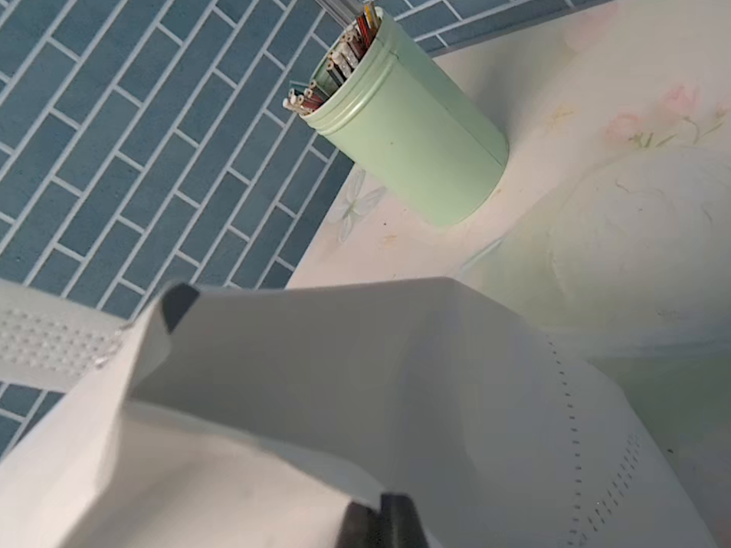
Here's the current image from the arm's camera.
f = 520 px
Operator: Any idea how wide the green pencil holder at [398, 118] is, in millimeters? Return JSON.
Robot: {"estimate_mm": 97}
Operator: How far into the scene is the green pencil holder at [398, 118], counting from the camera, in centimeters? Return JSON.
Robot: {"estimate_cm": 41.1}
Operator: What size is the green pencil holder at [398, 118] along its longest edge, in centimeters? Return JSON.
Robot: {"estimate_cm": 15.7}
